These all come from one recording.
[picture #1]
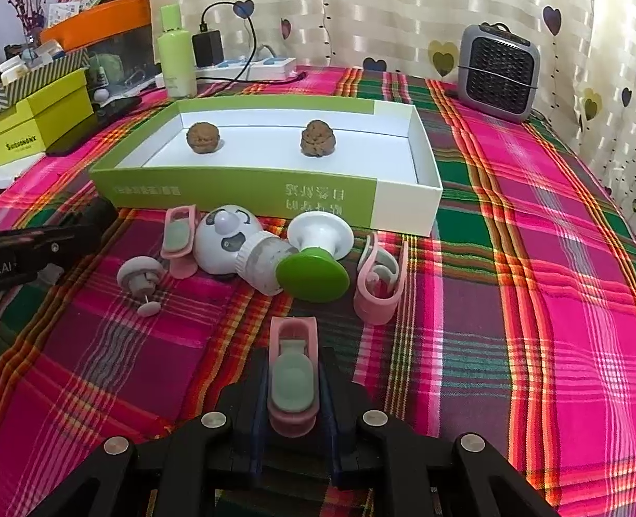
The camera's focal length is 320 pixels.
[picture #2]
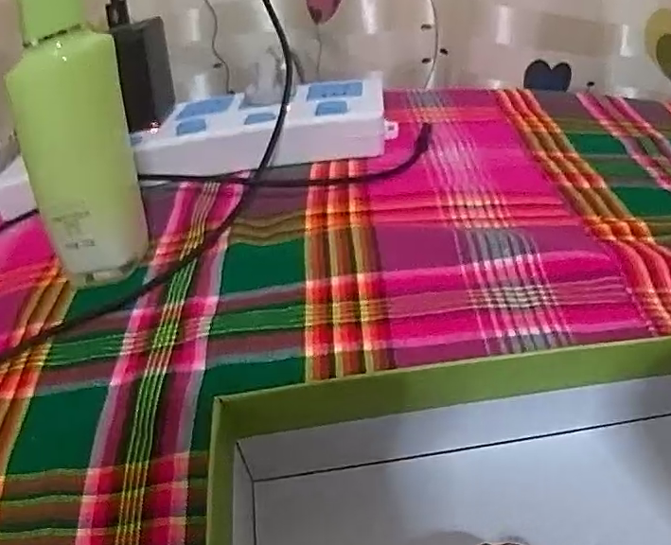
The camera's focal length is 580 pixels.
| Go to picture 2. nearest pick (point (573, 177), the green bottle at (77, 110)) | the green bottle at (77, 110) |
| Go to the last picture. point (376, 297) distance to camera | 9 inches |
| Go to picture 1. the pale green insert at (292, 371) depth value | 4 inches |
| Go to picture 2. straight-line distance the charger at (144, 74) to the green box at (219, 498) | 11 inches |
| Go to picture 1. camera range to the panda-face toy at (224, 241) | 6 inches |
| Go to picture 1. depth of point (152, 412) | 4 inches |
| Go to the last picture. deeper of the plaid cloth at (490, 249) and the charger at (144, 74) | the charger |
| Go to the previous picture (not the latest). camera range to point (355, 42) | 20 inches |
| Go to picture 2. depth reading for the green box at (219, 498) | 5 inches |
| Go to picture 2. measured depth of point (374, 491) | 6 inches |
